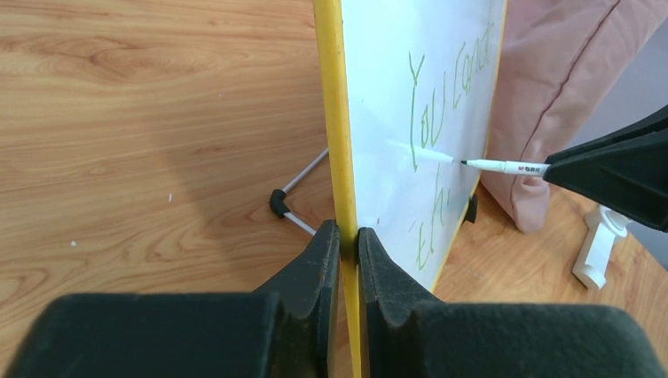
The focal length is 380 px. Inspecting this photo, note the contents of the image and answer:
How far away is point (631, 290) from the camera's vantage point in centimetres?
52.1

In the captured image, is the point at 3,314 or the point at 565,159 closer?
the point at 3,314

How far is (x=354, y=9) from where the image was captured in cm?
10.8

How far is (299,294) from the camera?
8.0cm

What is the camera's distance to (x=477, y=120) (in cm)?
33.5

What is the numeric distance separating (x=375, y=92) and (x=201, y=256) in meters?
0.182

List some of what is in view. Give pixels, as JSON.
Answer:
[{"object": "wire stand leg", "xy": [278, 203]}]

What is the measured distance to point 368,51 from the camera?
0.121 metres

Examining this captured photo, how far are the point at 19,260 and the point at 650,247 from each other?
902mm

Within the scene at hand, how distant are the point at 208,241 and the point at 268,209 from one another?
56mm

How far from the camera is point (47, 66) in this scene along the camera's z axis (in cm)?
28.9

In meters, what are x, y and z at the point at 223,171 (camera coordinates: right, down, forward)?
(-0.087, -0.014, 0.309)

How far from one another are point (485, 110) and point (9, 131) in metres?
0.377

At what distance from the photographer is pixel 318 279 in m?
0.089

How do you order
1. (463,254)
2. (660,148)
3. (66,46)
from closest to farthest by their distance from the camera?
(660,148) < (66,46) < (463,254)

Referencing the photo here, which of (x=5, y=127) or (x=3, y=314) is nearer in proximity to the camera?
(x=3, y=314)

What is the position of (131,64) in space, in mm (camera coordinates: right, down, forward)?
(-171, -105, 328)

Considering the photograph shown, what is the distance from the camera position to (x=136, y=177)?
0.271m
